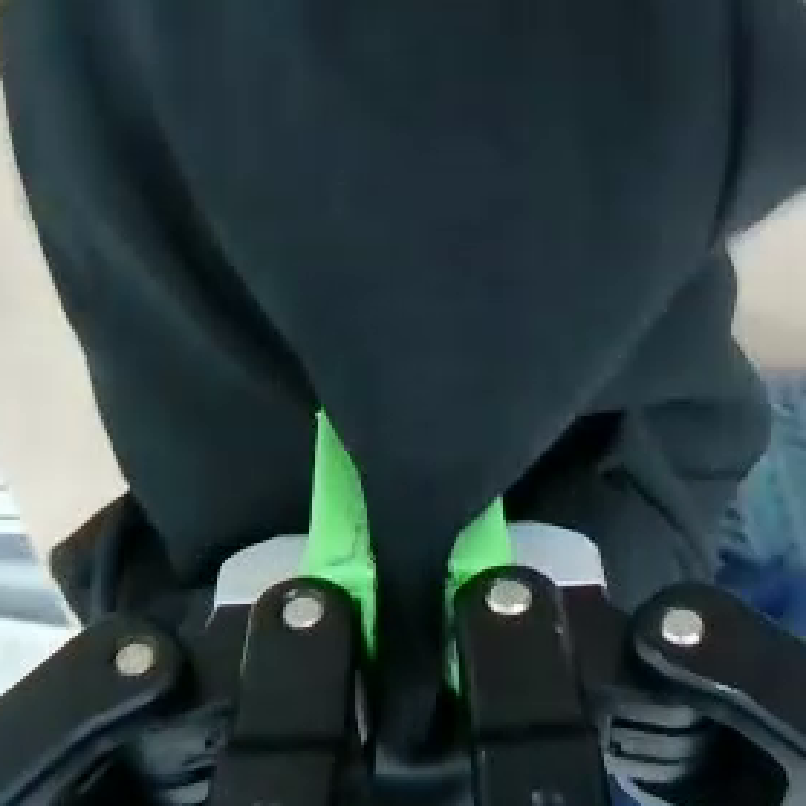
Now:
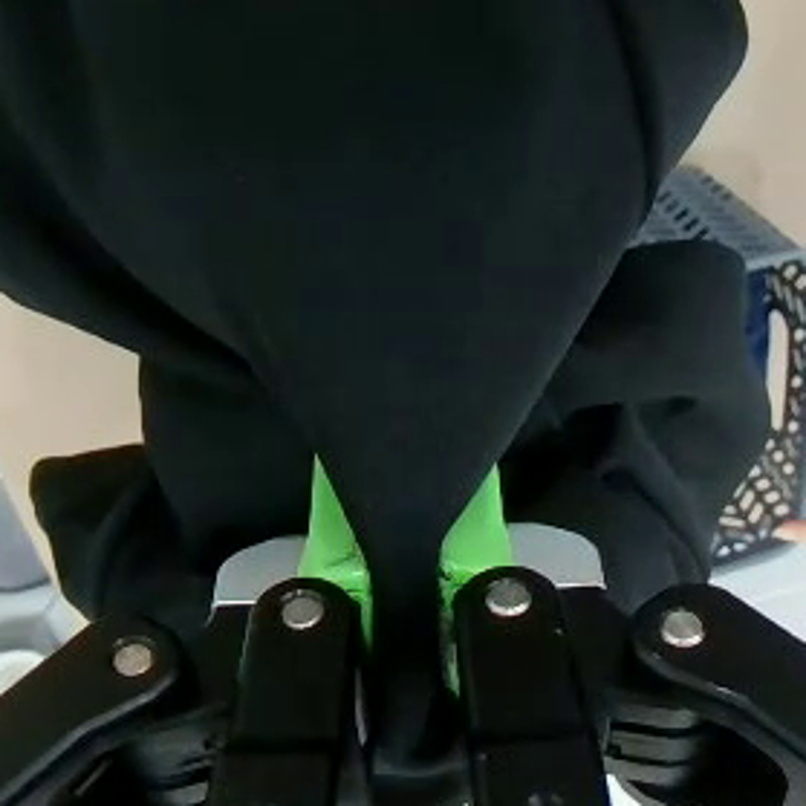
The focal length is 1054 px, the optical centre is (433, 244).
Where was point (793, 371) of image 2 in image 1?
out of view
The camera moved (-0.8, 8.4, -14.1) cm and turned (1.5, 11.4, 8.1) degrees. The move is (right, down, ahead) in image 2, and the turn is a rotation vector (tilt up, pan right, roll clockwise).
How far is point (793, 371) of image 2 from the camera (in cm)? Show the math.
Match in image 1: out of view, so can't triangulate
Depth ≈ 56.3 cm
